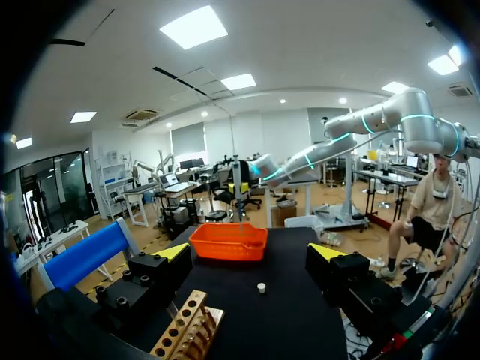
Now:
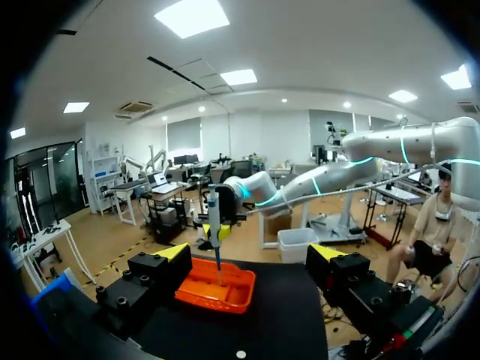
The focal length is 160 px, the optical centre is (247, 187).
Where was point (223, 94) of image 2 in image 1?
[224, 98]
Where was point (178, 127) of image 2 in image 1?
[183, 133]
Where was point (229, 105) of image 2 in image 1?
[230, 109]
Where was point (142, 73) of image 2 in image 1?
[147, 83]
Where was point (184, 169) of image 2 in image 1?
[191, 173]
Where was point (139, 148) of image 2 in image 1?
[146, 155]
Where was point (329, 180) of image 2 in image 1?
[317, 155]
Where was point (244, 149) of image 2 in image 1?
[247, 150]
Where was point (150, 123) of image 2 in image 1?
[155, 130]
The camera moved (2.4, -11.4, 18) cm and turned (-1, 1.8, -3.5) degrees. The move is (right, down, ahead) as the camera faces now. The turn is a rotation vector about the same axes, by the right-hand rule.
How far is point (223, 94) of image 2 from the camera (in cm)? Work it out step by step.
Match in image 1: (224, 98)
Lens distortion: too large to triangulate
Depth by eye ≈ 326.7 cm
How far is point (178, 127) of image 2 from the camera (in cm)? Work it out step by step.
Match in image 1: (183, 133)
Lens distortion: too large to triangulate
Depth by eye ≈ 536.7 cm
